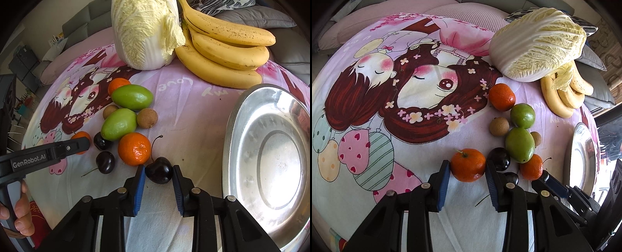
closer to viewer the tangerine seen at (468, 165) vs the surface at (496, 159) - The tangerine seen at (468, 165).
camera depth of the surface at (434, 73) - 15.6 centimeters.
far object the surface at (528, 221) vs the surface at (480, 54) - The surface at (480, 54).
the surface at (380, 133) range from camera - 11.8 centimeters.
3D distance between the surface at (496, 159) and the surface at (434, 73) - 14.6 centimeters.
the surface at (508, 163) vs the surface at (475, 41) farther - The surface at (475, 41).
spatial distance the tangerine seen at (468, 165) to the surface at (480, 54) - 21.3 centimeters.
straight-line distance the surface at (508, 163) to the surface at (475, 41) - 25.6 centimeters.
